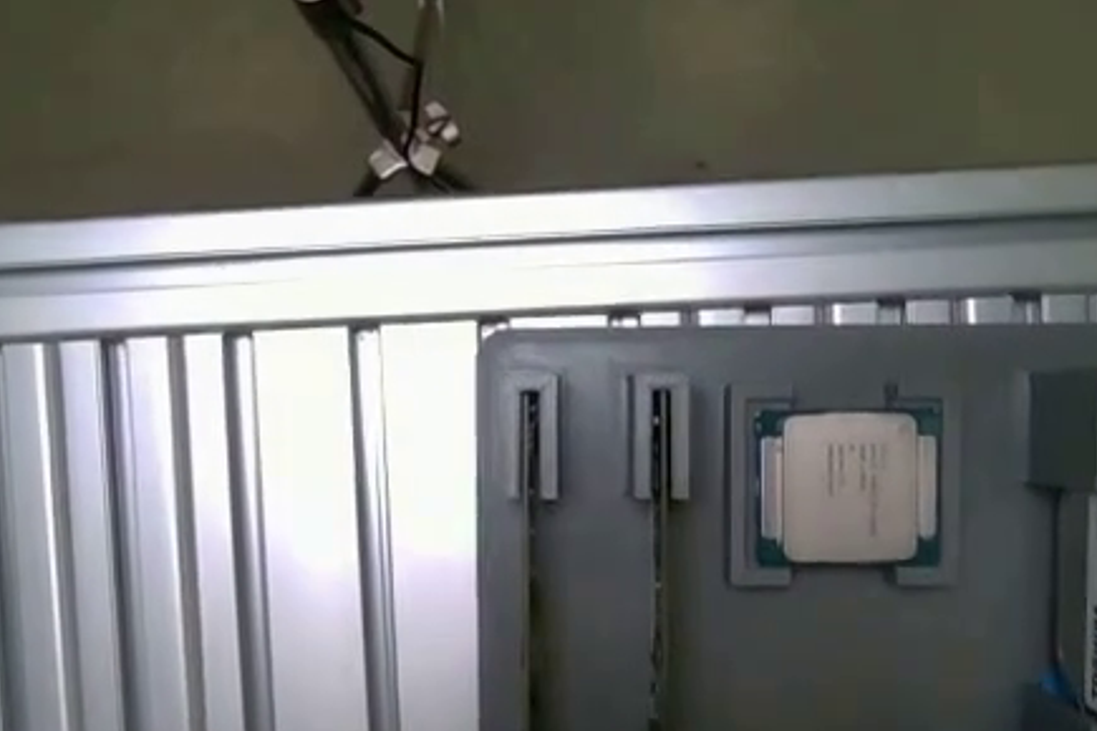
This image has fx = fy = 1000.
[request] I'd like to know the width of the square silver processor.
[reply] approx. 0.049 metres
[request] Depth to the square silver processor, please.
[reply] approx. 0.276 metres
